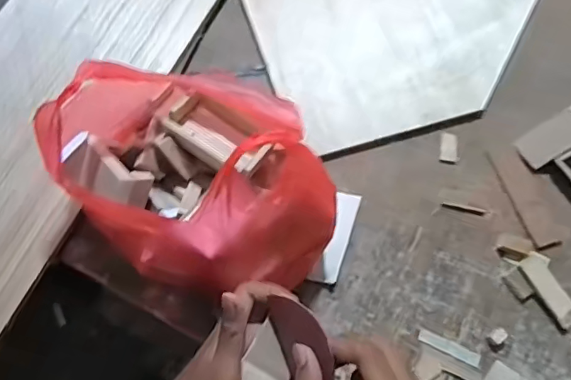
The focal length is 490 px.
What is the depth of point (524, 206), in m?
0.726
